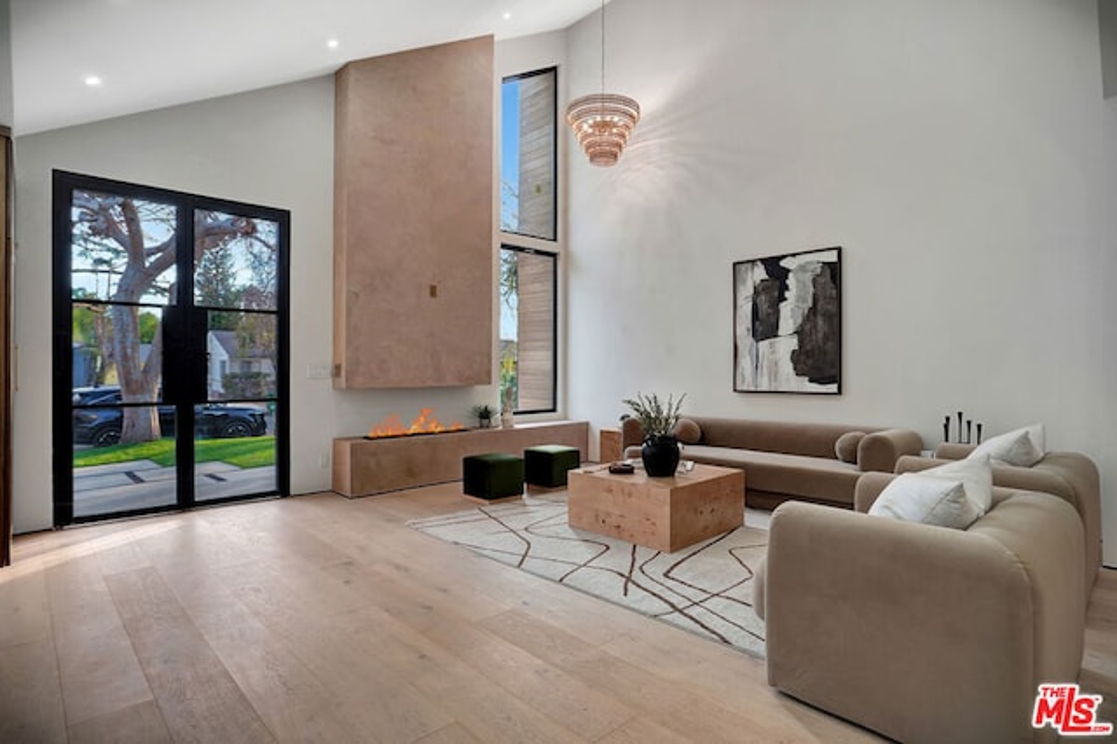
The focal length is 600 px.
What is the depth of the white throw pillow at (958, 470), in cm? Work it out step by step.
Edge pixels: (922, 472), (992, 472)
Real size ≈ 28.5 cm
Size in pixels = 992 − 922 = 70 px
Distance = focal length × real size / size in pixels = 600 × 28.5 / 70 = 244.3 cm
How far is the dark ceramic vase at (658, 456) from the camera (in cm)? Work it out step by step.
Edge pixels: (660, 435), (660, 478)
Real size ≈ 32.4 cm
Size in pixels = 478 − 435 = 43 px
Distance = focal length × real size / size in pixels = 600 × 32.4 / 43 = 452.1 cm
